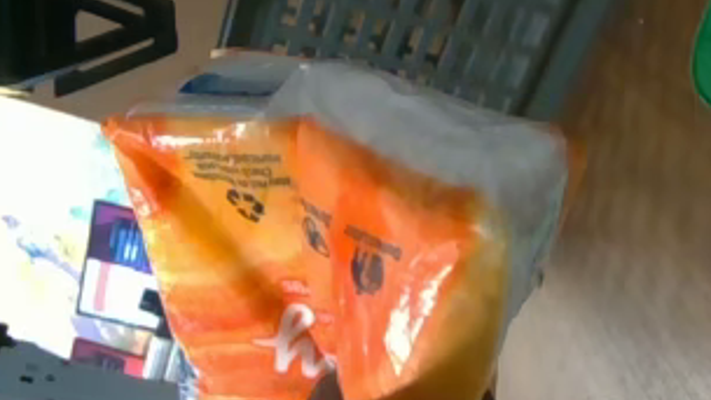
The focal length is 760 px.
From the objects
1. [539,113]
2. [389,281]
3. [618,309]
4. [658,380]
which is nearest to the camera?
[389,281]

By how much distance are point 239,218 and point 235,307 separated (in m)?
0.015

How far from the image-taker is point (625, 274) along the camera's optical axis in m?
0.476

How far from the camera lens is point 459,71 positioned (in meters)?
0.580

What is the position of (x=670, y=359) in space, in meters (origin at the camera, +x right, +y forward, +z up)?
(0.173, 0.416, -0.087)

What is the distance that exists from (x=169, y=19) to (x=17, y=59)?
7.1 centimetres

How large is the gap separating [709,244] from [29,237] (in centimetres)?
264.2

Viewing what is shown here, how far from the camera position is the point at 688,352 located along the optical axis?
0.402 metres

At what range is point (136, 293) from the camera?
282.7 centimetres

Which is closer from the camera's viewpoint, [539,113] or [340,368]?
[340,368]

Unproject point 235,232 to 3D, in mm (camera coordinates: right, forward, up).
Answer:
(-16, 107, -4)

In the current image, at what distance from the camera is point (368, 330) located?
3.18 inches

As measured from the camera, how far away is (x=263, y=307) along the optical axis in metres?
0.111

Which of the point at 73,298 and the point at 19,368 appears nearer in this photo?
the point at 19,368

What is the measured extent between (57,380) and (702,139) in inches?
17.18

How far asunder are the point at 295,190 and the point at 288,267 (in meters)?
0.013

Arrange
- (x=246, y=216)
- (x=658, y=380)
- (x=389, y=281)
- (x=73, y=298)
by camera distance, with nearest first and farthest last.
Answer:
1. (x=389, y=281)
2. (x=246, y=216)
3. (x=658, y=380)
4. (x=73, y=298)

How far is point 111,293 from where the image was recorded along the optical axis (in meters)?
2.817

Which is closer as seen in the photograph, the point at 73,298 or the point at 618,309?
the point at 618,309

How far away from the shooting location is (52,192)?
8.637ft

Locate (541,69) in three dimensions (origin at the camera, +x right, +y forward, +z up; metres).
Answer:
(0.149, 0.593, 0.104)

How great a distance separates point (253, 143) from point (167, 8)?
0.296 meters

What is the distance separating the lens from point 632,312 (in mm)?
459
